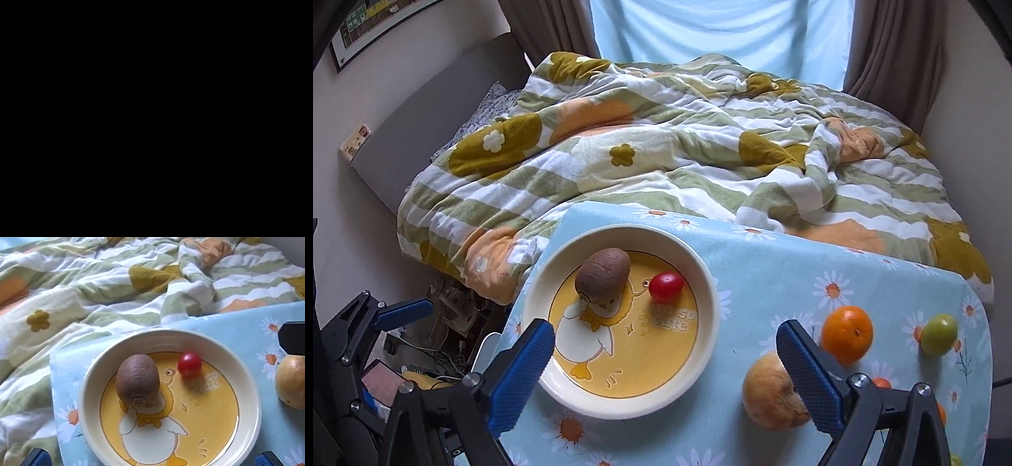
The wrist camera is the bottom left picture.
Query: width of the red cherry tomato @ x=190, y=365?
Result: 2.9 centimetres
Query: If I'm looking through this camera, how far away is the yellowish apple @ x=301, y=382?
Result: Estimated at 24.1 centimetres.
